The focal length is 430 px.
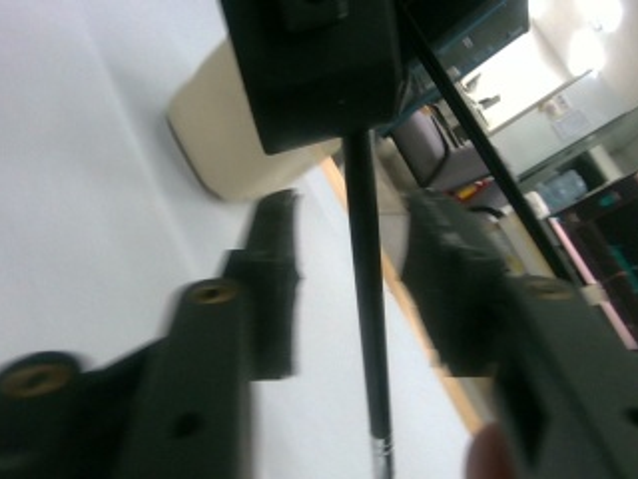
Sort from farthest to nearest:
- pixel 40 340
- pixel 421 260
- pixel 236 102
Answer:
pixel 236 102, pixel 40 340, pixel 421 260

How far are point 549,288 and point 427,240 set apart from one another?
0.088 feet

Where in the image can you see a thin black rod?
(365, 320)

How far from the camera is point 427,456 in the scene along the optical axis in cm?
33.1

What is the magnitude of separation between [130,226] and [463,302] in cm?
18.2

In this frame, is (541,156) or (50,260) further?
(541,156)

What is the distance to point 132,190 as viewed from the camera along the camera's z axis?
23.0 centimetres

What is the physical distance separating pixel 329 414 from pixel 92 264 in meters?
0.16

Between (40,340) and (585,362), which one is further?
(40,340)

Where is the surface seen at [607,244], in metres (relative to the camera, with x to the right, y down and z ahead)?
(1.066, 0.018, 1.584)

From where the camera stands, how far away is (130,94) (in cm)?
27.0

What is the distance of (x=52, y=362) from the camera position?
0.06 m

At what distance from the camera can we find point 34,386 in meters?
0.06

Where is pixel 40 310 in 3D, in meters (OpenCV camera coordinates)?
(-0.104, 0.027, 0.162)

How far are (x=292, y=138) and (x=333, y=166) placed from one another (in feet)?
1.64

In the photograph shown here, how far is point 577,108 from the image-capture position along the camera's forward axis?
13.577 feet

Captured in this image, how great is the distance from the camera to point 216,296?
0.07 metres

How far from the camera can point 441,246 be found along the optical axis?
0.09 metres
